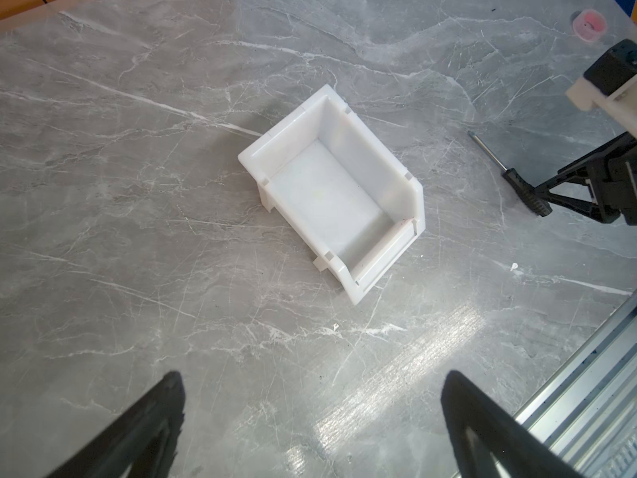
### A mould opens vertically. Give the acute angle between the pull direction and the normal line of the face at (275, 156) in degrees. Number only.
89

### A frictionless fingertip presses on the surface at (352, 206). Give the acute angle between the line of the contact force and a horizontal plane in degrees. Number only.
88

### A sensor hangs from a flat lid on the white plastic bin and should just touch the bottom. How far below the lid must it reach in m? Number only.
0.074

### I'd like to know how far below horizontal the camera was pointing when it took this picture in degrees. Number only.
78

